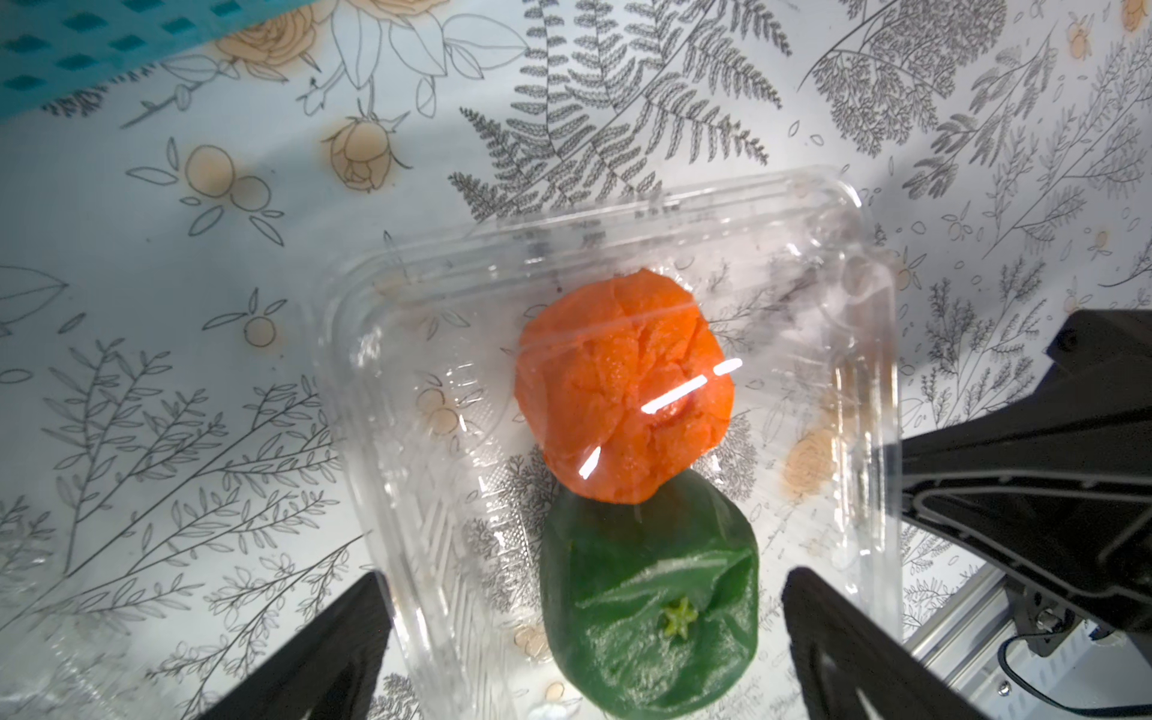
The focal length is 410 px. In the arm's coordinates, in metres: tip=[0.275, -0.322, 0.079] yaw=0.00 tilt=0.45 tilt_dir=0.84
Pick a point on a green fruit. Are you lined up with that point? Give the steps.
Green fruit: at (650, 571)
Where the gripper would land: (533, 480)
Gap right in the picture ≈ 0.023 m
Gap up in the picture ≈ -0.009 m
Picture right, in the arm's axes = (cos(yaw), sin(yaw)) = (cos(0.00), sin(0.00)) = (1.000, 0.000)
Picture up, in the arm's axes = (-sin(yaw), cos(yaw)) = (0.000, 1.000)
Move = gap right × picture right + gap up × picture up = 0.023 × (1.000, 0.000) + (-0.009) × (0.000, 1.000) = (0.023, -0.009) m
Goal = tip + move = (0.275, -0.322) + (0.023, -0.009) = (0.298, -0.331) m
Length of the move = √(0.023² + (-0.009)²) = 0.025 m
Lined up (within 0.02 m)? 0.025 ≥ 0.02, so no
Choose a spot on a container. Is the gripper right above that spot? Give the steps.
Container: at (422, 316)
Where the gripper would land: (533, 480)
Gap right in the picture ≈ -0.035 m
Gap up in the picture ≈ 0.058 m
Picture right, in the arm's axes = (cos(yaw), sin(yaw)) = (cos(0.00), sin(0.00)) = (1.000, 0.000)
Picture up, in the arm's axes = (-sin(yaw), cos(yaw)) = (0.000, 1.000)
Move = gap right × picture right + gap up × picture up = -0.035 × (1.000, 0.000) + 0.058 × (0.000, 1.000) = (-0.035, 0.058) m
Goal = tip + move = (0.275, -0.322) + (-0.035, 0.058) = (0.240, -0.264) m
Length of the move = √((-0.035)² + 0.058²) = 0.068 m
Lined up (within 0.02 m)? 0.068 ≥ 0.02, so no
